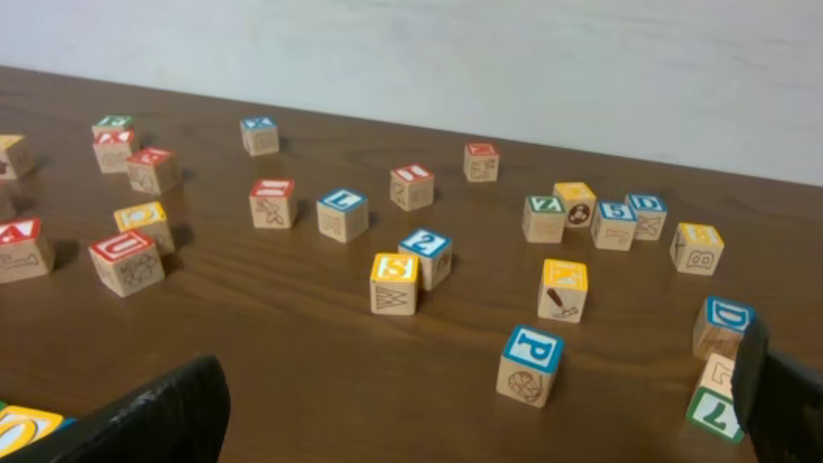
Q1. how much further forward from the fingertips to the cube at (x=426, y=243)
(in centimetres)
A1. roughly 25.6 cm

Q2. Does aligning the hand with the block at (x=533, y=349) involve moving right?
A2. yes

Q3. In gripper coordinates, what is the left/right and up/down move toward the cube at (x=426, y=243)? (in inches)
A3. left: 1.6 in; down: 4.0 in

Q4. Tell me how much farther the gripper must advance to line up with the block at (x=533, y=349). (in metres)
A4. roughly 0.162 m

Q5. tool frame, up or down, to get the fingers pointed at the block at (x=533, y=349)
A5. down

